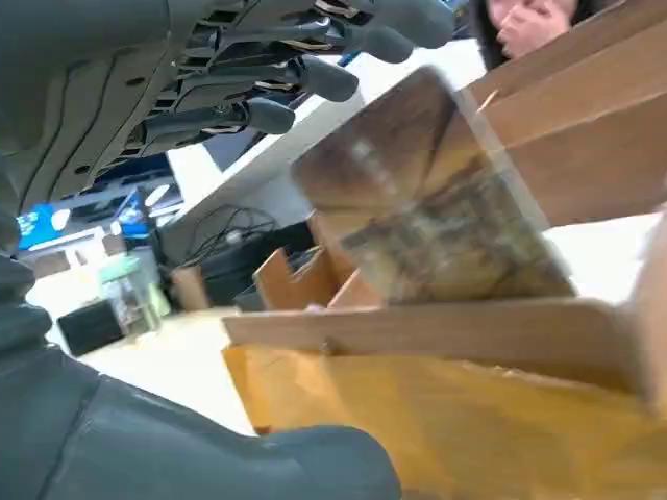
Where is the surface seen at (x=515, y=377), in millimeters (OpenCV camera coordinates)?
(41, 29, 98)

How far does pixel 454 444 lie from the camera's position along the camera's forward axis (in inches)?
4.78

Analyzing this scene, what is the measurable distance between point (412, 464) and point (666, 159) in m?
0.119

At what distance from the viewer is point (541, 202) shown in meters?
0.155

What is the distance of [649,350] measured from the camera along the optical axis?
0.235 feet

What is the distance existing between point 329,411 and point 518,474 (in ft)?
0.264

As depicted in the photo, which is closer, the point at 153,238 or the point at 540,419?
the point at 540,419

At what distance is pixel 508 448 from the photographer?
0.349ft

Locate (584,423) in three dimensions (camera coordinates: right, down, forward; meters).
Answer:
(0.051, 0.035, 0.088)

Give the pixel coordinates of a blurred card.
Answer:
(428, 203)

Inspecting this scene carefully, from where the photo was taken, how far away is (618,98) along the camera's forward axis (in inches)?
6.62

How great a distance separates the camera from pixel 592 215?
0.143m

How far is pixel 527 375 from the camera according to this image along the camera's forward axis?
0.096m

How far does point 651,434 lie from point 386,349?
0.070 m

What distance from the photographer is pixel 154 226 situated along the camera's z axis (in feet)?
3.937

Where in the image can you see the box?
(486,345)

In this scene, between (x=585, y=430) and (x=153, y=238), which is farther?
(x=153, y=238)

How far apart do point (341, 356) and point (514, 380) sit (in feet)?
0.218
